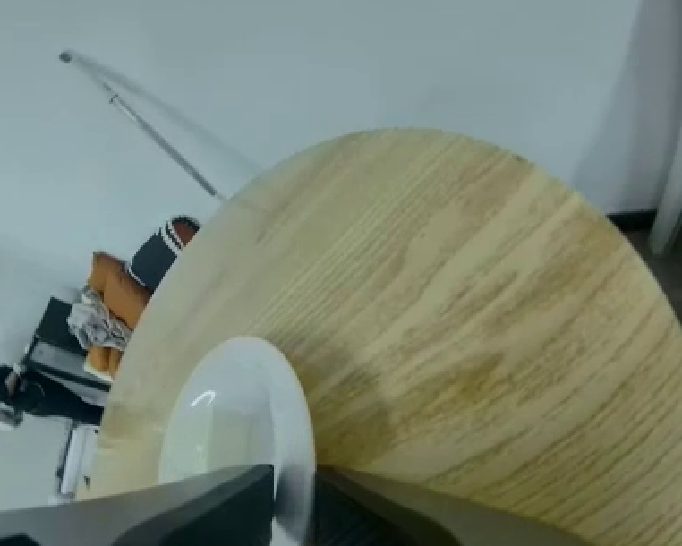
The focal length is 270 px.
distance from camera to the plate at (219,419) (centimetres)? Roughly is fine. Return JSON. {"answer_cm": 13}
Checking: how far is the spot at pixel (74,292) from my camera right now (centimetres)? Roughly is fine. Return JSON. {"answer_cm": 168}
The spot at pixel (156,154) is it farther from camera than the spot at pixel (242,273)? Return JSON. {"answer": true}
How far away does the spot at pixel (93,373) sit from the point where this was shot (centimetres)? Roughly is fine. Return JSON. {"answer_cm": 143}
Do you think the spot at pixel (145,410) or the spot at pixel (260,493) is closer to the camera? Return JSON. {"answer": "spot at pixel (260,493)"}
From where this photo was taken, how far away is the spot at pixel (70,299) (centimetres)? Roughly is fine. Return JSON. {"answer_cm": 163}
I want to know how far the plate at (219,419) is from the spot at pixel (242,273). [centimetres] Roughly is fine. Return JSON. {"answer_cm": 12}
